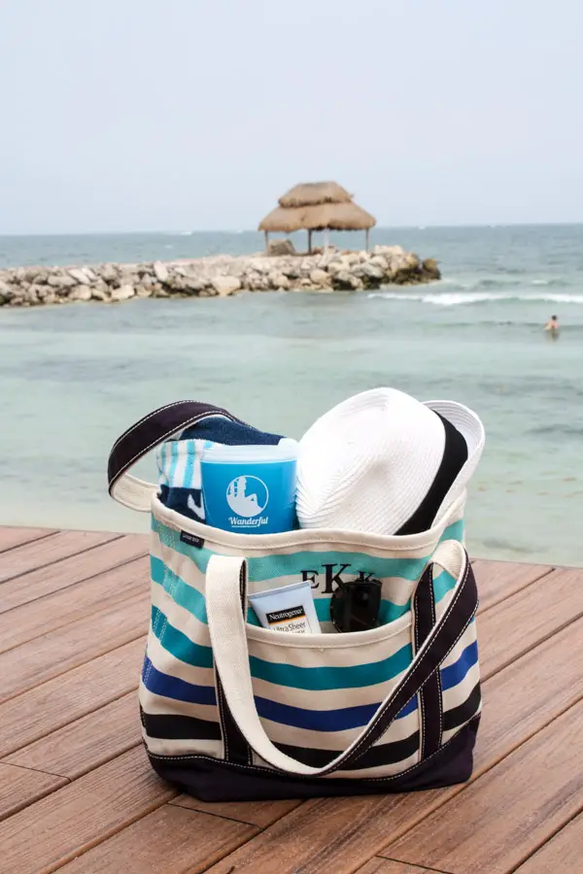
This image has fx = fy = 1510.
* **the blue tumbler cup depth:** 1.50m
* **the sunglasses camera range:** 1.52m
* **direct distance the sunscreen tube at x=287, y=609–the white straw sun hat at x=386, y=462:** 0.18m
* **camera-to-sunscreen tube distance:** 1.51m
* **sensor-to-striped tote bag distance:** 1.52m
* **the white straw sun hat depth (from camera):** 1.51m
